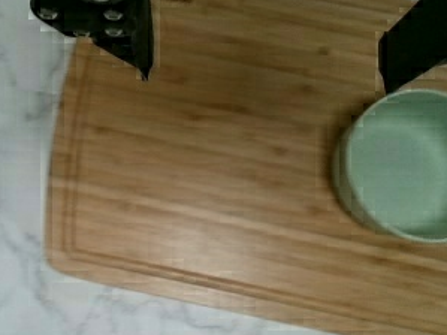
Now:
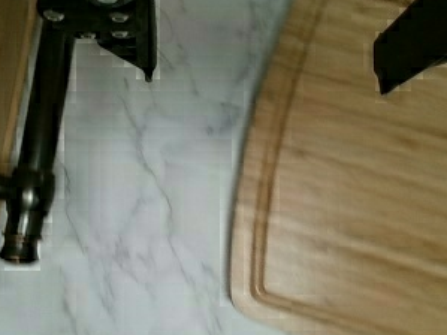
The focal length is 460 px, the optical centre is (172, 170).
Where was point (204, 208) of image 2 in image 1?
[25, 184]
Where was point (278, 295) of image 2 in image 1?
[88, 250]
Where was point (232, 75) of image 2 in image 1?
[46, 67]
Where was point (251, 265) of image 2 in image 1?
[64, 228]
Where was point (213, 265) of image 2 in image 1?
[35, 234]
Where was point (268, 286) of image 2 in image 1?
[78, 244]
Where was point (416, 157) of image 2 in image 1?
[198, 126]
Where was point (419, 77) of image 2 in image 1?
[197, 59]
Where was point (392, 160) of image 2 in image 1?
[178, 130]
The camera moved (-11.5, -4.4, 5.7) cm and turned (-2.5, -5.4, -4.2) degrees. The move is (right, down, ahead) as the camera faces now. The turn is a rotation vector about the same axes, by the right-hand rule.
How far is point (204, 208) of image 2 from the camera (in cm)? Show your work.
Match in image 1: (25, 184)
Lens distortion: small
Without the rotation = (25, 184) rotated by (2.5, 5.4, 4.2) degrees = (72, 155)
Shift in x = 72 - 204 = -132 px
Pixels from centre = 72 - 172 = -100 px
Depth = (focal length × move right - pixels from centre × move ahead) / shift = (460 × (-11.5) - (-100) × 5.7) / (-132) = (-5290 - (-570)) / (-132) = -4720 / (-132) = 35.8 cm
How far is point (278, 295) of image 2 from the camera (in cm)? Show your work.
Match in image 1: (88, 250)
Lens distortion: small
Without the rotation = (88, 250) rotated by (2.5, 5.4, 4.2) degrees = (128, 224)
Shift in x = 128 - 278 = -150 px
Pixels from centre = 128 - 172 = -44 px
Depth = (focal length × move right - pixels from centre × move ahead) / shift = (460 × (-11.5) - (-44) × 5.7) / (-150) = (-5290 - (-250.8)) / (-150) = -5039.2 / (-150) = 33.6 cm
